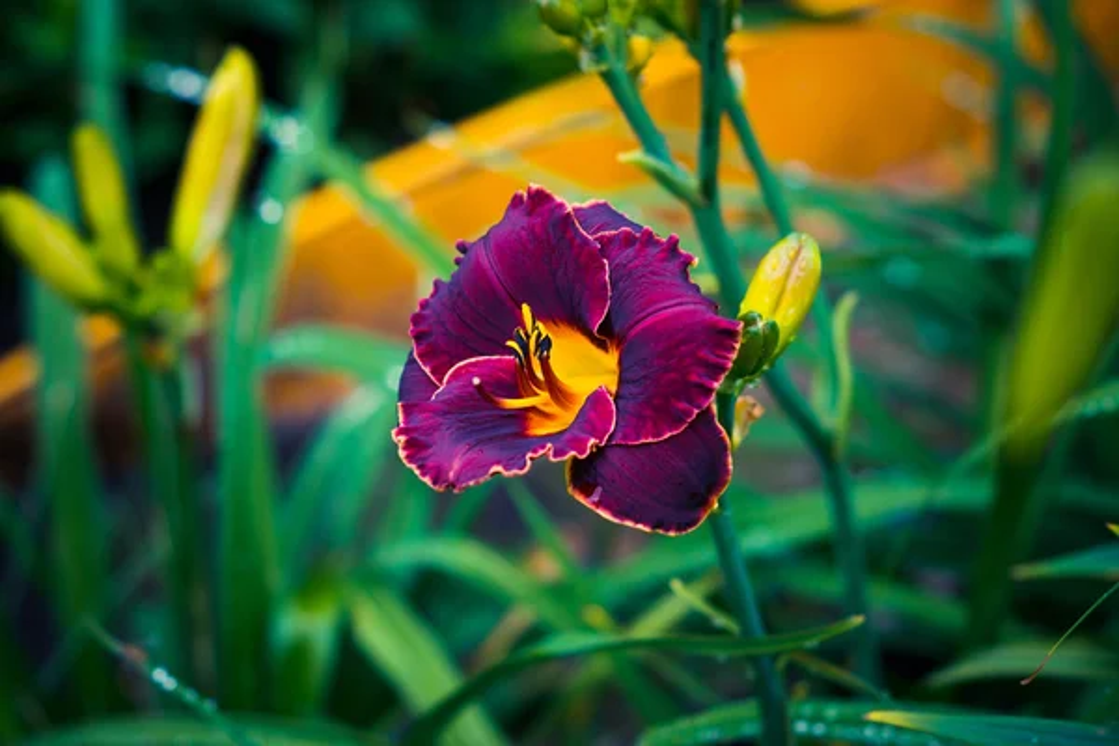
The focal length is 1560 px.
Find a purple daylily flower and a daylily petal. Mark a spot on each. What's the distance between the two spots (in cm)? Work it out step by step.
Purple daylily flower: at (573, 366), depth ≈ 56.0 cm
Daylily petal: at (487, 429), depth ≈ 53.0 cm
Difference in the image plane ≈ 3.7 cm
Depth difference = 56.0 − 53.0 = 3.0 cm
Straight-line distance = √(difference in the image plane² + depth difference²) = √(3.7² + 3.0²) = 4.8 cm
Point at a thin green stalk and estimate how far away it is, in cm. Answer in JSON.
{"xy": [802, 409], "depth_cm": 62.3}
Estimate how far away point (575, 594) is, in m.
0.912
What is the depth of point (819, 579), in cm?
91.8
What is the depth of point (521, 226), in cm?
54.0
